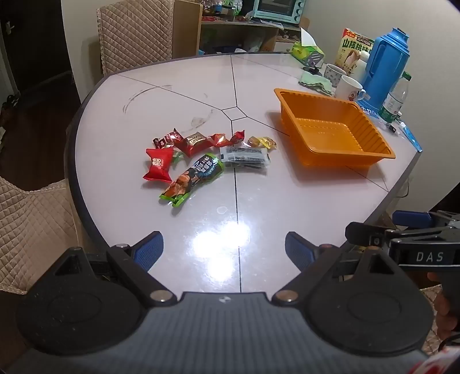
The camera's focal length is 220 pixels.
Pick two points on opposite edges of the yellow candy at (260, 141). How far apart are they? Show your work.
Real size ~ 5.7 cm
Opposite edges: (248, 140), (276, 144)
Size in pixels = sqrt((276 - 248)**2 + (144 - 140)**2) = 28 px
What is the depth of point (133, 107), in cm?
46.2
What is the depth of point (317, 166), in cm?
41.2
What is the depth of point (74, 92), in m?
1.73
